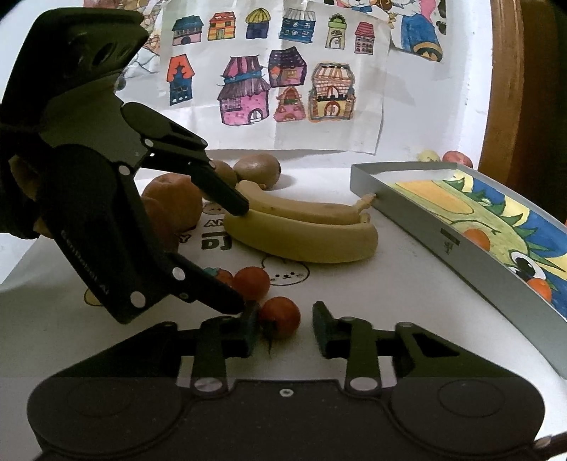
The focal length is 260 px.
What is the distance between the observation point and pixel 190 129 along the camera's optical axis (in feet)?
1.18

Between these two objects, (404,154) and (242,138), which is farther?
(404,154)

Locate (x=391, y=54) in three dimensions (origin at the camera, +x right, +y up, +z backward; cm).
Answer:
(18.2, 33.0, -34.6)

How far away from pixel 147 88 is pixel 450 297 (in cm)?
46.4

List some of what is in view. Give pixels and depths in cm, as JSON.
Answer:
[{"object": "orange", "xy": [174, 202], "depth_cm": 22.7}]

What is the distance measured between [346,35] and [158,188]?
36.7 centimetres

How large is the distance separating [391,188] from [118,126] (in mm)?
261

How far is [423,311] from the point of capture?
0.17 metres

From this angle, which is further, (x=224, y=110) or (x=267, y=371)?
(x=224, y=110)

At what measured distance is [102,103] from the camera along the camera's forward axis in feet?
0.39

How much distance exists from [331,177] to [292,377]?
32.5 centimetres

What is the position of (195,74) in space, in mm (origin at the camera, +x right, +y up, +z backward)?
(-136, 254, -319)

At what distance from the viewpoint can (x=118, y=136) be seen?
12.4 centimetres

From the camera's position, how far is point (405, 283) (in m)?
0.20

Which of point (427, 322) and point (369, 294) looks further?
point (369, 294)

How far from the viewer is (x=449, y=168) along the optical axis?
40.6 cm

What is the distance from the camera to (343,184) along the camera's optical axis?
377mm

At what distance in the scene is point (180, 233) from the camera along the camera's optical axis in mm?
253
